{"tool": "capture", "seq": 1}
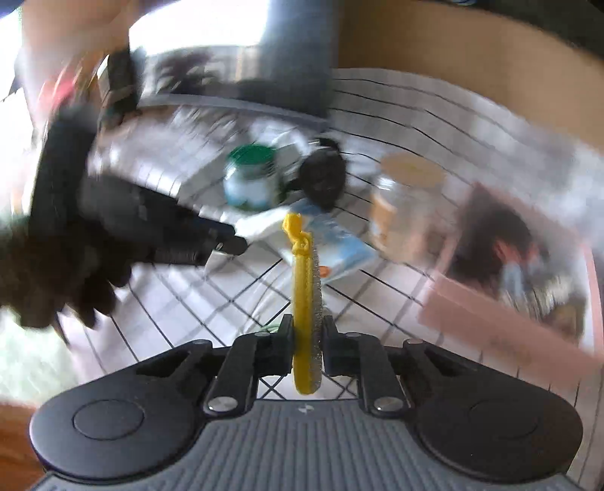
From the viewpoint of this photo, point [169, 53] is 0.44 m away.
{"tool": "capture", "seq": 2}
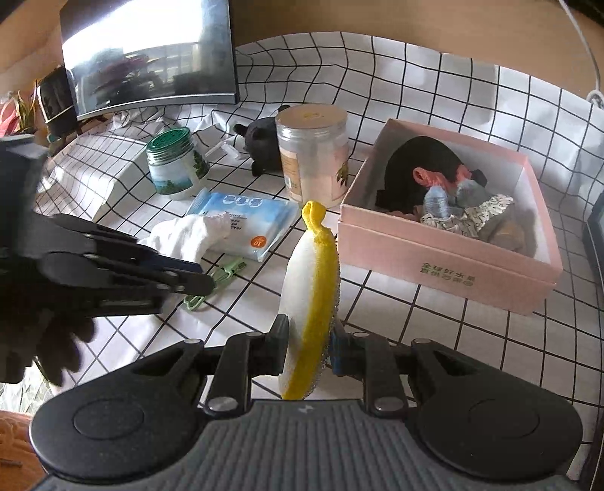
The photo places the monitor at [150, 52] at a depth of 0.34 m.
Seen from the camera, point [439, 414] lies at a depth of 0.05 m.
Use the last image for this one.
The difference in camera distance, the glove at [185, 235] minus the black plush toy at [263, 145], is -0.07 m.
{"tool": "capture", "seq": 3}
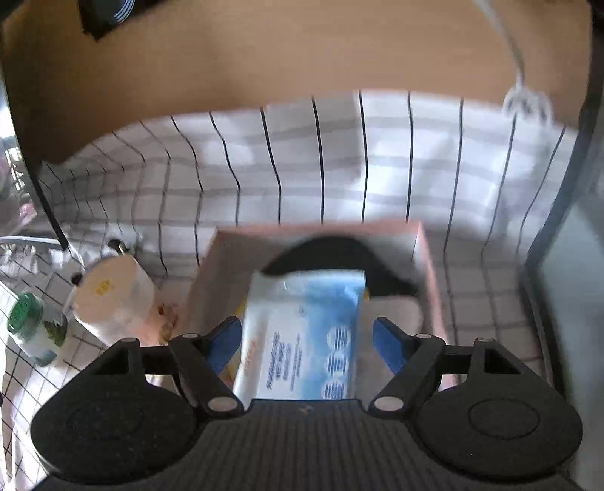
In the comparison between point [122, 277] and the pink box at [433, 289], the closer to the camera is point [122, 277].
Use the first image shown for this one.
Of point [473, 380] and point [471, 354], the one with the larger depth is point [471, 354].
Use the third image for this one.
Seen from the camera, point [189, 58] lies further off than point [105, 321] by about 0.05 m.
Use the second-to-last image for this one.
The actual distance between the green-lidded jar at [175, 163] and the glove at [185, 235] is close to 0.11 m.
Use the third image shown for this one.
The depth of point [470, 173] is 0.23 m.
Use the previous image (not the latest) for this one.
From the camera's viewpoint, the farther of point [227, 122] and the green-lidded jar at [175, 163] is point [227, 122].
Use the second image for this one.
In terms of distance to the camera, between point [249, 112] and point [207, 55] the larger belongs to point [249, 112].
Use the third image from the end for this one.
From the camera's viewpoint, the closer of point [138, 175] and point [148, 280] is point [148, 280].
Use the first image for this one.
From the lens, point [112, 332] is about 0.24 m away.
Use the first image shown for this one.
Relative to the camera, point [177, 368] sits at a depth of 0.07 m.
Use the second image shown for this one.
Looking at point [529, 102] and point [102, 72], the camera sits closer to point [529, 102].
